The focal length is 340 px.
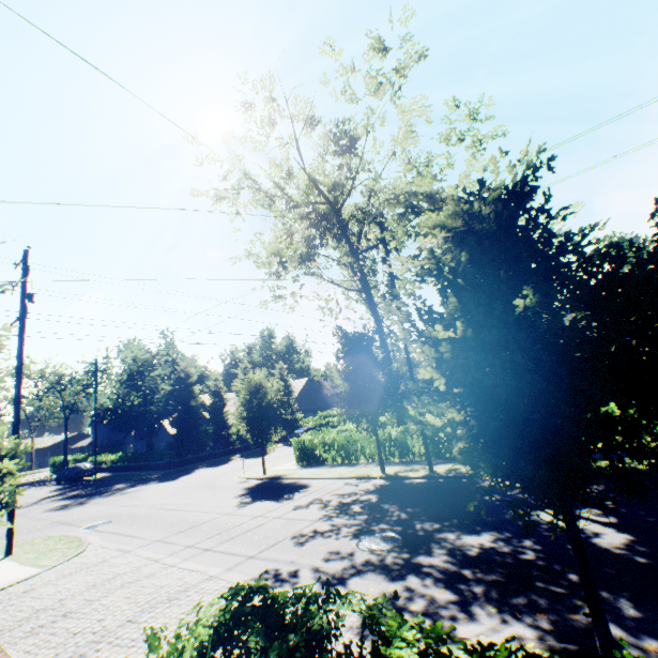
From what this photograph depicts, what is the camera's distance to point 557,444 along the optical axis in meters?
4.03

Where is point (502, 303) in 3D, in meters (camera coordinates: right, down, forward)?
(2.24, -0.33, 4.46)

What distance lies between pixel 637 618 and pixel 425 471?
1062cm

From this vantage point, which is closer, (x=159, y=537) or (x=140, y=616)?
(x=140, y=616)

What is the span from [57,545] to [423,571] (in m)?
13.1

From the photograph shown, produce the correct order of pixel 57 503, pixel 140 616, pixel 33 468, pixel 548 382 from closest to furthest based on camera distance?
pixel 548 382
pixel 140 616
pixel 57 503
pixel 33 468

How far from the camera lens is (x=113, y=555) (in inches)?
404

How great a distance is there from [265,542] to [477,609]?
6067 mm

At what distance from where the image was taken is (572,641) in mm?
4495

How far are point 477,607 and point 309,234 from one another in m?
21.9

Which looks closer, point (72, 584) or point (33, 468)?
point (72, 584)

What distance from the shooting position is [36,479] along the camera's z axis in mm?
43847

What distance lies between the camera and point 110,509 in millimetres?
17417

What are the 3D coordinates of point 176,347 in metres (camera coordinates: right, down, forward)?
(-17.81, 2.12, 39.61)

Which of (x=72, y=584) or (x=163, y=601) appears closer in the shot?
(x=163, y=601)

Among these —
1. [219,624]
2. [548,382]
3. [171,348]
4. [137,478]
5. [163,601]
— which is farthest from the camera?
[171,348]

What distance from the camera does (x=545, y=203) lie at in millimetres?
4122

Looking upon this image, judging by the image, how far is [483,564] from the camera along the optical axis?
22.0 feet

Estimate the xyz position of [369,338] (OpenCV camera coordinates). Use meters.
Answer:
(2.04, 0.49, 17.31)

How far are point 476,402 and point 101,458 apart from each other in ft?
160

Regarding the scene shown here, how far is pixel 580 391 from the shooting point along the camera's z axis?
374 cm

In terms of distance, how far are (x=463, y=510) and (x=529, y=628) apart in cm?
518

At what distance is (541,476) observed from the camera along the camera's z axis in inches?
148
